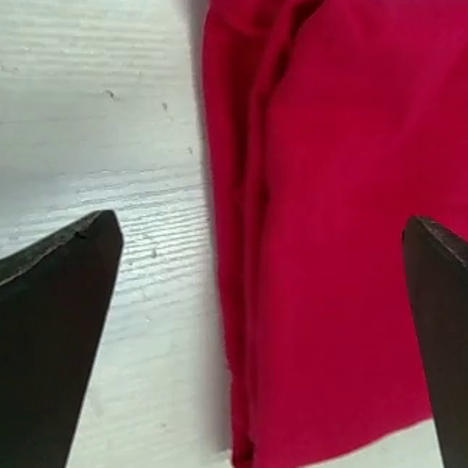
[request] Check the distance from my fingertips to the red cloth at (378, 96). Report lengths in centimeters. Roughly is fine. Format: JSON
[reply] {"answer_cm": 9}
